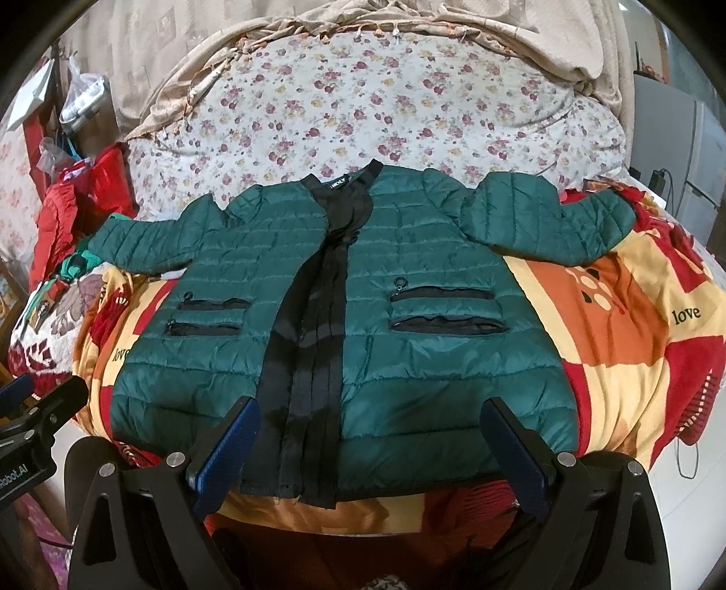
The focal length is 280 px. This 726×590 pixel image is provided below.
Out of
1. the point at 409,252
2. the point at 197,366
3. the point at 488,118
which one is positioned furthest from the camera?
the point at 488,118

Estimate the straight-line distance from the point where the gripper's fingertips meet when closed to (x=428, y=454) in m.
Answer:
0.087

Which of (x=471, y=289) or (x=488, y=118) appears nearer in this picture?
(x=471, y=289)

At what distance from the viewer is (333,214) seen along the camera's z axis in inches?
17.69

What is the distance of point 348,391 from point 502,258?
24.5cm

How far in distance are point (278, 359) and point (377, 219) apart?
0.292 metres

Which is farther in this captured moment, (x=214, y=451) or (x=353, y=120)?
(x=353, y=120)

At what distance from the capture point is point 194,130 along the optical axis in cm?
52.0

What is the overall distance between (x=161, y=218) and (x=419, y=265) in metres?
0.652

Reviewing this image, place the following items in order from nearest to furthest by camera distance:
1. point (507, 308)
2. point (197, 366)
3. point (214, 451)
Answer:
point (214, 451), point (197, 366), point (507, 308)

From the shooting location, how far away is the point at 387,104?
1.601 feet

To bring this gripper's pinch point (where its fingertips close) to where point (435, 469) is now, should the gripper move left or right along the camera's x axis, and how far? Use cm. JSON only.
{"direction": "right", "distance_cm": 4.7}

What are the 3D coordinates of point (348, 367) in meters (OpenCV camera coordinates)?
(-0.015, 0.038, 0.231)

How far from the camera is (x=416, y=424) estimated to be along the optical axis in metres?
0.195

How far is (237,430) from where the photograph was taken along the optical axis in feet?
0.281

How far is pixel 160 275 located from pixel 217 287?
26.1cm

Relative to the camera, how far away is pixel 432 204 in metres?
0.439

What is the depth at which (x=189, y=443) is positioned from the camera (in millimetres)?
187

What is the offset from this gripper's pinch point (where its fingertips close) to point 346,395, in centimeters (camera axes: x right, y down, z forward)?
(-1.6, 2.2, 8.9)

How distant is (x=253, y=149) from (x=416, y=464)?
2.319ft

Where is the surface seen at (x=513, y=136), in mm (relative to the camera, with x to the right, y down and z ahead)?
(362, -454, 505)

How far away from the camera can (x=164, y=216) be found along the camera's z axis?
0.575 meters

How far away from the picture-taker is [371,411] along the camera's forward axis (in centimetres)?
20.7

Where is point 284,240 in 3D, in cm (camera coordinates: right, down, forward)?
(-12.6, -12.6, 40.9)

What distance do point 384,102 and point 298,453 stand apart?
66.8 centimetres

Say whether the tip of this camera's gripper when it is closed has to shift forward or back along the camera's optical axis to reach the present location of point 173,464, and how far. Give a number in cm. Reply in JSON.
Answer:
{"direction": "back", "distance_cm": 6.9}

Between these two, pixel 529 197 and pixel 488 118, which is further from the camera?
pixel 488 118
